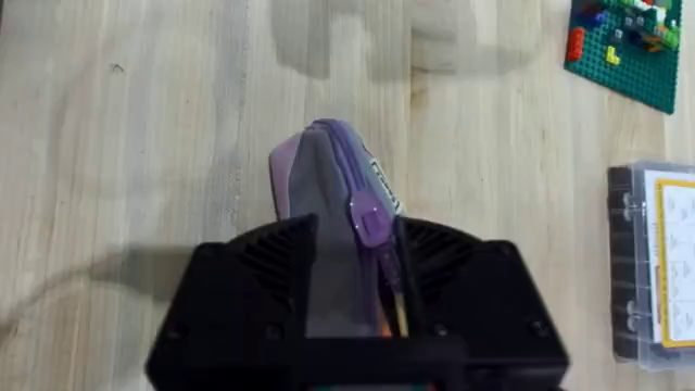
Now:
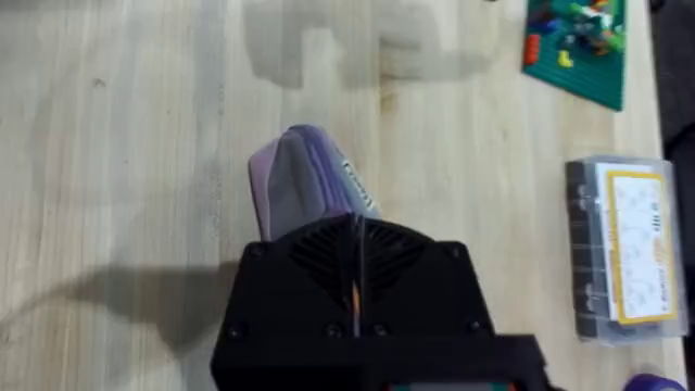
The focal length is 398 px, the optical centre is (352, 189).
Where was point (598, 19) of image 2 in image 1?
[652, 12]
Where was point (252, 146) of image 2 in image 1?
[273, 139]
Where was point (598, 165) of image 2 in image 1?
[647, 172]
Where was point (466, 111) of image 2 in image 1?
[502, 109]
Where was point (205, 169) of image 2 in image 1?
[224, 162]
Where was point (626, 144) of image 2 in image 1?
[677, 151]
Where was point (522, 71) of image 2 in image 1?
[565, 67]
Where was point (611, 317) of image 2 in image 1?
[655, 339]
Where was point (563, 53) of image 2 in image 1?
[610, 49]
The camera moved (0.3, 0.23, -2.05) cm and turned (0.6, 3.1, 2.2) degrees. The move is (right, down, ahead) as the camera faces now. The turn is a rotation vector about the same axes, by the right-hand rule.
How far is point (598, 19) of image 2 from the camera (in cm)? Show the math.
Match in image 1: (652, 12)
Lens distortion: small
Without the rotation = (652, 12) rotated by (-0.6, -3.1, -2.2) degrees = (612, 13)
Shift in x = 612 - 598 = 14 px
Pixels from centre = 612 - 352 = 260 px
Depth = (focal length * move right - pixels from centre * move ahead) / shift = (398 * 0.3 - 260 * (-2.05)) / 14 = (119.4 - (-533)) / 14 = 652.4 / 14 = 46.6 cm
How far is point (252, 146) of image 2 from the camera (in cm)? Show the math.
Match in image 1: (273, 139)
Lens distortion: small
Without the rotation = (273, 139) rotated by (-0.6, -3.1, -2.2) degrees = (249, 146)
Shift in x = 249 - 252 = -3 px, too small to triangulate
Depth ~ 31.8 cm
